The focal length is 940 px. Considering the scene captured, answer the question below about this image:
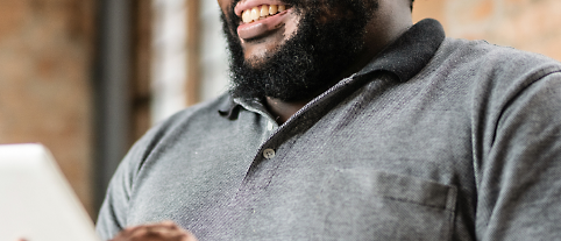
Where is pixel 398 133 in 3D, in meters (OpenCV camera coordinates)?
(0.13, 0.01, 1.05)

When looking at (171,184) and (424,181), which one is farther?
(171,184)

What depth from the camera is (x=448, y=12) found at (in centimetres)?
253

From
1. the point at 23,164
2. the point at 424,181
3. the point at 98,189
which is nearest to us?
the point at 23,164

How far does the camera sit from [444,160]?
1.00 meters

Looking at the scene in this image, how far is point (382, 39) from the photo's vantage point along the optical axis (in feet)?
4.23

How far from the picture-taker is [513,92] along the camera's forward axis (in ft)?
3.24

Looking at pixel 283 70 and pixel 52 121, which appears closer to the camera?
pixel 283 70

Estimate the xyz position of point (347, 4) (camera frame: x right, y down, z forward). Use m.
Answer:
(0.09, -0.15, 1.24)

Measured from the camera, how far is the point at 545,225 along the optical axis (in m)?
0.90

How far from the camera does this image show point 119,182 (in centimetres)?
141

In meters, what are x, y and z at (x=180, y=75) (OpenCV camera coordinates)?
(-0.50, -0.23, 4.69)

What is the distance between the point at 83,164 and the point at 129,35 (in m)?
0.73

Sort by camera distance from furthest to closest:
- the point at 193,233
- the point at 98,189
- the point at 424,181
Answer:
the point at 98,189
the point at 193,233
the point at 424,181

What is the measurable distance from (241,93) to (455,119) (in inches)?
15.1

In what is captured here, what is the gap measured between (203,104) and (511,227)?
2.07 ft

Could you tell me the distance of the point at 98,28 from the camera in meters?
5.06

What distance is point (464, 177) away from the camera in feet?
3.25

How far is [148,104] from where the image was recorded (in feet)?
16.4

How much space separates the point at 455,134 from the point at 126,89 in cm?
402

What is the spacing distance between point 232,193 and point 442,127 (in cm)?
29

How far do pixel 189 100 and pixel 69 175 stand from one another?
93 centimetres

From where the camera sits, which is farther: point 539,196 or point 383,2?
point 383,2
